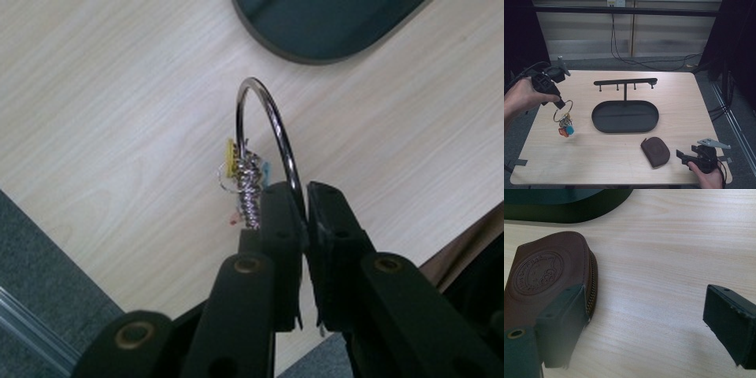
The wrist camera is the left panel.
(1) What's the range from the camera to the surface at (471, 43) in m?
Solution: Looks like 0.30 meters.
(2) The surface at (104, 169) — depth in m?
Solution: Approximately 0.31 meters.
(3) What's the depth to the surface at (81, 199) in m?
Solution: Maybe 0.32 meters.
(4) Tell me how far into the scene the surface at (98, 150) sits, measured from the camera. (in m)
Solution: 0.31 meters.
(5) Less than 0.69 meters between the lens and the surface at (502, 24)? True or false?
Solution: true
